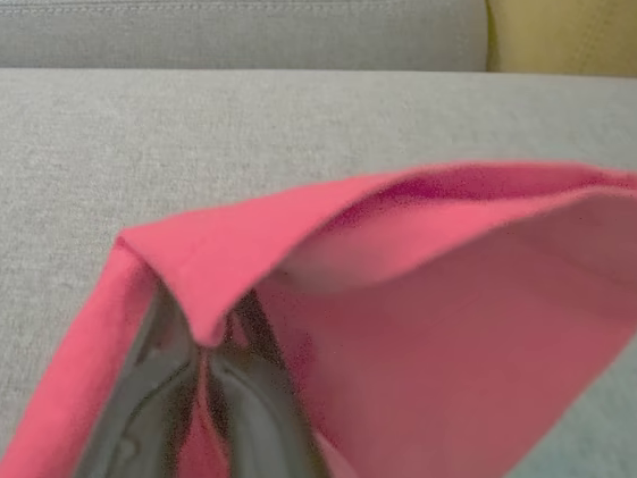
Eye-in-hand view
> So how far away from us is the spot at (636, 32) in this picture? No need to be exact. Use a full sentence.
The camera depth at the spot at (636, 32) is 39cm.
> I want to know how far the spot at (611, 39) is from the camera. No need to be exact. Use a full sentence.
The camera sees the spot at (611, 39) at a depth of 40cm.
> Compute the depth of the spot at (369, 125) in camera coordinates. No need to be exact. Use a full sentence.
The depth of the spot at (369, 125) is 25cm.
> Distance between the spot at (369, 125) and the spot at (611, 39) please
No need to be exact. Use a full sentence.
Taking depth into account, the spot at (369, 125) and the spot at (611, 39) are 23cm apart.
